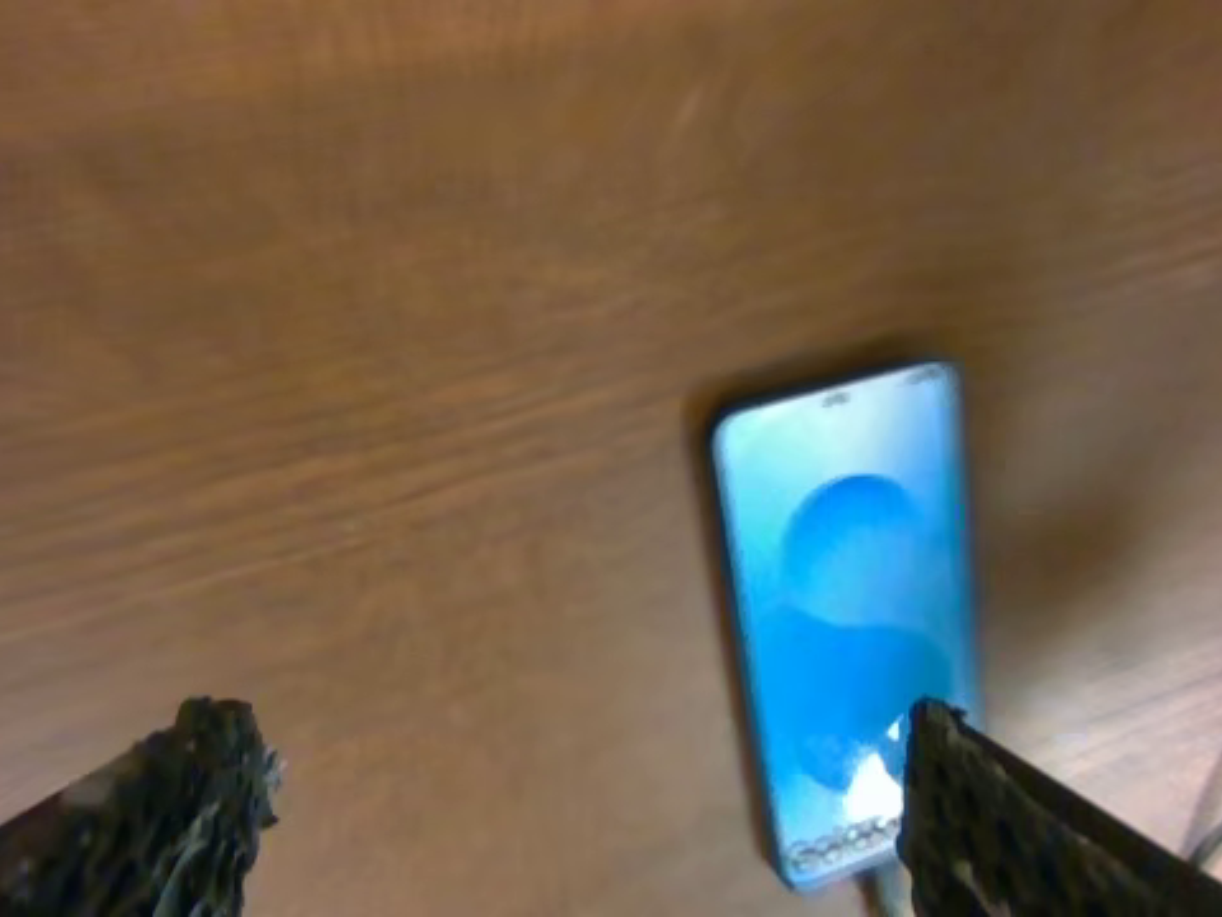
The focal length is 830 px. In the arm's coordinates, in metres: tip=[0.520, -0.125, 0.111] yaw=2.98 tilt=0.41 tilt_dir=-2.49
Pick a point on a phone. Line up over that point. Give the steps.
Phone: at (838, 457)
Where the gripper would land: (457, 510)
Offset right in the picture ≈ 0.106 m
Offset up in the picture ≈ 0.011 m
Picture right, in the arm's axes = (cos(yaw), sin(yaw)) = (cos(2.98), sin(2.98)) = (-0.987, 0.161)
Picture up, in the arm's axes = (-sin(yaw), cos(yaw)) = (-0.161, -0.987)
Move = offset right × picture right + offset up × picture up = 0.106 × (-0.987, 0.161) + 0.011 × (-0.161, -0.987) = (-0.106, 0.006) m
Goal = tip + move = (0.520, -0.125) + (-0.106, 0.006) = (0.414, -0.119) m
Length of the move = √((-0.106)² + 0.006²) = 0.106 m
Lined up to begin with (within 0.02 m)? 0.106 ≥ 0.02, so no
